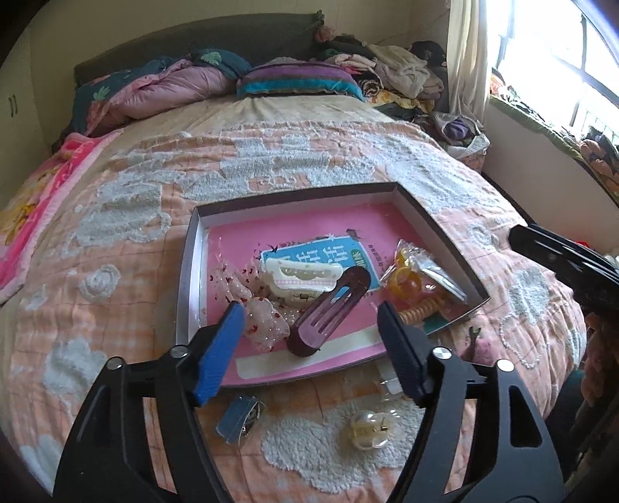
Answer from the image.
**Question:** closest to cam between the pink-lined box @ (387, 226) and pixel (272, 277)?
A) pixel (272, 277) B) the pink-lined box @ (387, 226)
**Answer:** A)

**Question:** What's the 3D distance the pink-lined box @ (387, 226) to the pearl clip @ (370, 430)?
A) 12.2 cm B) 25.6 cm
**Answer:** B)

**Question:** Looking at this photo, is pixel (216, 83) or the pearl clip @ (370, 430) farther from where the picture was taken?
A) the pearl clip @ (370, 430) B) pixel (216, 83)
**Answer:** B)

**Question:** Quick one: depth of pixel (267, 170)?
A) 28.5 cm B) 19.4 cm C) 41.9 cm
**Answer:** C)

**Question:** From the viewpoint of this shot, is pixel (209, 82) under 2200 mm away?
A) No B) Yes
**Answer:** B)

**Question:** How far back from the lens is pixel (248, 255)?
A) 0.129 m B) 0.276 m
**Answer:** B)

